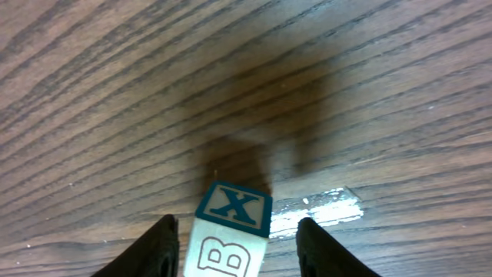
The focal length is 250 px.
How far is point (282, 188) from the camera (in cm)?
11.7
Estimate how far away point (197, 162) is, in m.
0.119
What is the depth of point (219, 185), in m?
0.111
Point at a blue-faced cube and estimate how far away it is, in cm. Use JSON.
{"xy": [229, 235], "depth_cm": 9.0}
